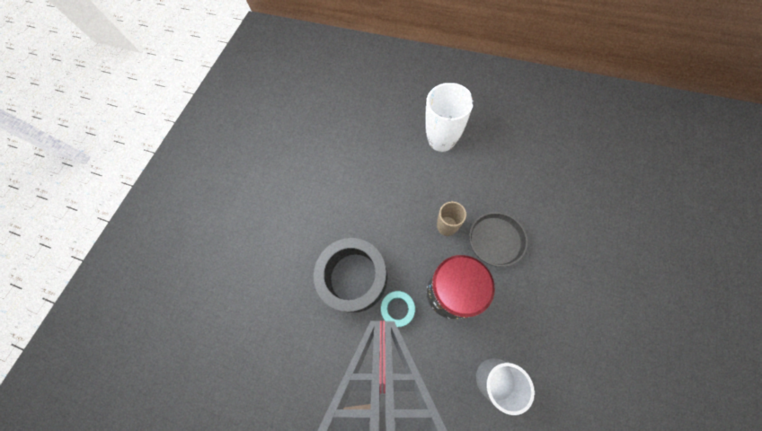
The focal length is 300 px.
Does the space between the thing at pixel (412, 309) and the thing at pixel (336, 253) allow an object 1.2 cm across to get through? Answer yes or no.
No

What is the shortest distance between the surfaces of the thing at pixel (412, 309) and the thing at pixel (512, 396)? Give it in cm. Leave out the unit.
11.2

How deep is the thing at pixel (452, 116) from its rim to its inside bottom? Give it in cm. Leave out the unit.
10.0

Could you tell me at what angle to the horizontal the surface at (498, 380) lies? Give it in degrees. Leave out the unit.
0

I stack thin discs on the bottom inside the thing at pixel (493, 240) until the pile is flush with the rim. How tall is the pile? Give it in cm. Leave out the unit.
1.2

